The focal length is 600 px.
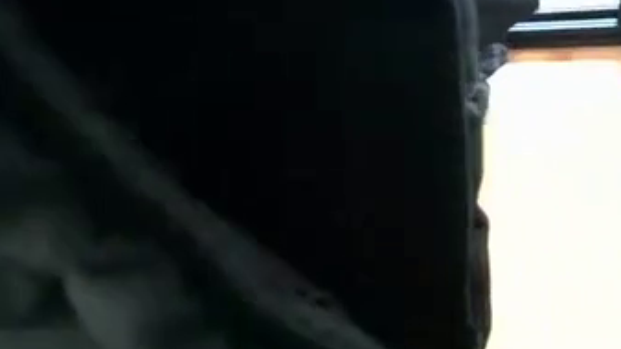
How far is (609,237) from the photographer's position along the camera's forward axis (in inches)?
13.79

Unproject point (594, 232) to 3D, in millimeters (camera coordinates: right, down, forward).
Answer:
(169, 35, 357)

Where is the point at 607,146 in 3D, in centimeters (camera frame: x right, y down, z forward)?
(21.5, -2.0, 43.9)

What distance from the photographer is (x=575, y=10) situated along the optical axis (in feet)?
2.10

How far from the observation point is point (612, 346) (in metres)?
0.28

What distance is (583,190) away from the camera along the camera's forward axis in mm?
396

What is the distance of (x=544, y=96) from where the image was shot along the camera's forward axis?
1.720 feet

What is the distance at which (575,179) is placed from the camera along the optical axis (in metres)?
0.41

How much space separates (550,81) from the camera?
548 millimetres

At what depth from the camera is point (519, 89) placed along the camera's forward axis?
54.2 centimetres

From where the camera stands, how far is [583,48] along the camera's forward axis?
0.60 m
